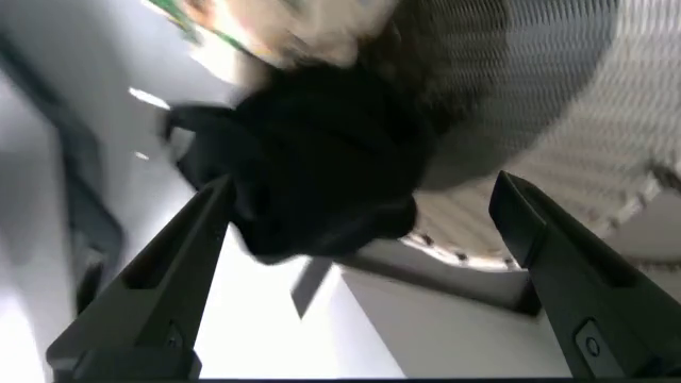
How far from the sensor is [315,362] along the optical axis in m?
0.650

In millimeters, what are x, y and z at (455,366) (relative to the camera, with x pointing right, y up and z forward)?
(196, -291, 559)

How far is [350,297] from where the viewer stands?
62.6 centimetres

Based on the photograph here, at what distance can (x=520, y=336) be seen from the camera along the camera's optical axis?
827 millimetres

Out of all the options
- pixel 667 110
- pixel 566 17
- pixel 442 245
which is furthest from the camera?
pixel 566 17

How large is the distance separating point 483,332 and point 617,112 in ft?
1.719

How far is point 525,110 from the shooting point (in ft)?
1.601

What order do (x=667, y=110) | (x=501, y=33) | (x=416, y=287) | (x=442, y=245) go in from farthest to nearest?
1. (x=416, y=287)
2. (x=501, y=33)
3. (x=667, y=110)
4. (x=442, y=245)

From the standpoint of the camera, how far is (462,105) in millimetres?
592

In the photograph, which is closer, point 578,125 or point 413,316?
point 578,125

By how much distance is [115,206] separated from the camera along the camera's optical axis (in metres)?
0.575

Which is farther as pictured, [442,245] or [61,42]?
[61,42]

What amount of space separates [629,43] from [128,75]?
27.10 inches

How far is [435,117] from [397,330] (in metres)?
0.375

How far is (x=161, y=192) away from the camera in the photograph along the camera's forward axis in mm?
596

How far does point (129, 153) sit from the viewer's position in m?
0.554

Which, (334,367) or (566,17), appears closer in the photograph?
(566,17)

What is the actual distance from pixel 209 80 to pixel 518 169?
1.554 ft

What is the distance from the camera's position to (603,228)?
0.960 feet

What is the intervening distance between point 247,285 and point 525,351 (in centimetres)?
64.0

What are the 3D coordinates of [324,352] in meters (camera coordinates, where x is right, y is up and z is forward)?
(-0.024, -0.302, 0.633)

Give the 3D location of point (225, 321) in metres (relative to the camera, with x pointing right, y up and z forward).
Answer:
(-0.245, -0.288, 0.747)

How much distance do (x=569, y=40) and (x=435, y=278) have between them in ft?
1.922
